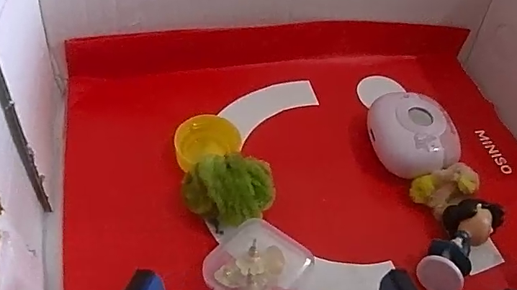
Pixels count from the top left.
(1) What translation vector, in cm, points from the camera to the green fuzzy ball? Axes: x right, y up, z backward.
Solution: (-1.6, -0.8, -16.8)
(2) Please provide the camera-relative position of the dark-haired figurine as an (x, y, z) triple in cm, using the convention x right, y up, z backward.
Solution: (8.3, -3.0, -17.4)
